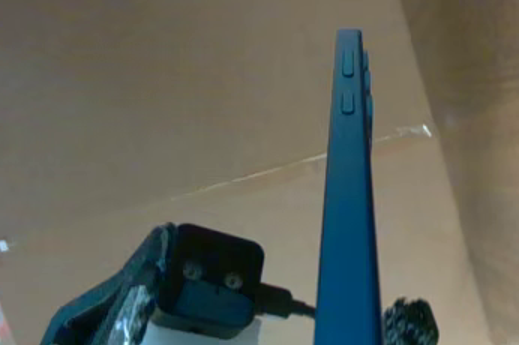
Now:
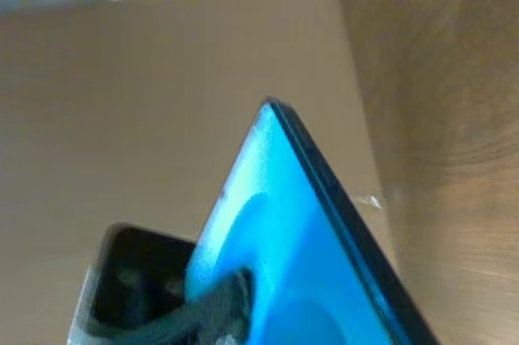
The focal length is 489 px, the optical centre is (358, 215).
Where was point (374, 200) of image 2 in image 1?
[425, 128]
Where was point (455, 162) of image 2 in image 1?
[512, 77]
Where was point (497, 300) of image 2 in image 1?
out of view
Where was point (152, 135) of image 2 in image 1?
[196, 78]
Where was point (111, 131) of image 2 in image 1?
[157, 77]
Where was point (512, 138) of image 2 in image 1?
out of view
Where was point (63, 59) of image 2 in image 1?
[102, 7]
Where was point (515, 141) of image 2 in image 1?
out of view
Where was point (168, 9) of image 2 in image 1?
out of view
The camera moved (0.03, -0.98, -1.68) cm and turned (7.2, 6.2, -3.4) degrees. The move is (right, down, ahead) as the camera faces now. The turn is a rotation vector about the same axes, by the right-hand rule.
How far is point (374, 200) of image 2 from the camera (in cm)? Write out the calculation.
In image 1: (425, 128)
Lens distortion: small
With the camera's turn undone = (425, 128) rotated by (-7.2, -6.2, 3.4) degrees = (374, 193)
Shift in y = 193 - 200 = -7 px, too small to triangulate
Depth by eye ~ 83.3 cm
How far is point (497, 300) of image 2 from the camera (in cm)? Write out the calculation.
In image 1: out of view, so can't triangulate
Depth by eye ~ 48.5 cm
